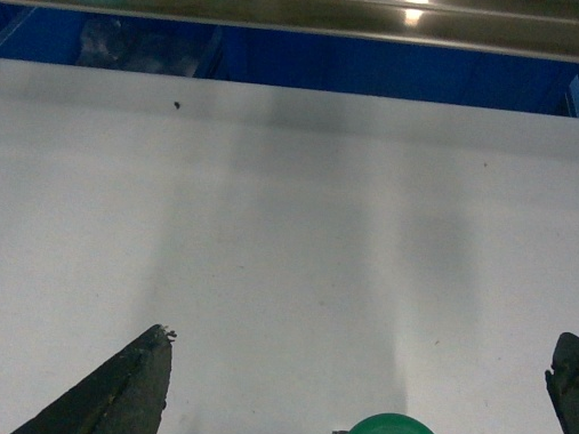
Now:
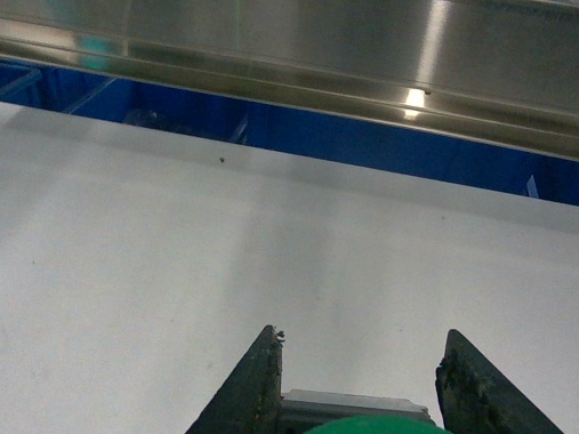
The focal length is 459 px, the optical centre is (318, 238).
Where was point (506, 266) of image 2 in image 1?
[575, 230]
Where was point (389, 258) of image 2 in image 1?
[415, 233]
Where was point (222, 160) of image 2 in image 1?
[178, 105]
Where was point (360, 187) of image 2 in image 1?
[368, 129]
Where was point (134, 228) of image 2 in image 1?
[63, 221]
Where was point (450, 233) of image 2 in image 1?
[496, 187]
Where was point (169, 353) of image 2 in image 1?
hidden
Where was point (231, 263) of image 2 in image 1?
[197, 261]
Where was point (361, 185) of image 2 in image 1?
[369, 125]
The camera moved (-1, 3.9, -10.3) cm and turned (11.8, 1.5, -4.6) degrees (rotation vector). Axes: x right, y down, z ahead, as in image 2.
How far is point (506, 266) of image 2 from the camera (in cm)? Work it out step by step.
Match in image 1: (575, 230)
Lens distortion: small
Without the rotation = (575, 230) rotated by (-11.8, -1.5, 4.6) degrees = (561, 345)
Disparity in y = 345 − 266 = 79 px
Pixels from centre = 345 − 238 = 107 px
Depth = (focal length × move down − pixels from centre × move ahead) / disparity = (459 × 3.9 − 107 × (-10.3)) / 79 = (1790.1 − (-1102.1)) / 79 = 2892.2 / 79 = 36.6 cm
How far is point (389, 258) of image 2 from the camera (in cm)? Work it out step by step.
Match in image 1: (415, 233)
Lens distortion: small
Without the rotation = (415, 233) rotated by (-11.8, -1.5, 4.6) degrees = (401, 336)
Disparity in y = 336 − 258 = 78 px
Pixels from centre = 336 − 238 = 98 px
Depth = (focal length × move down − pixels from centre × move ahead) / disparity = (459 × 3.9 − 98 × (-10.3)) / 78 = (1790.1 − (-1009.4)) / 78 = 2799.5 / 78 = 35.9 cm
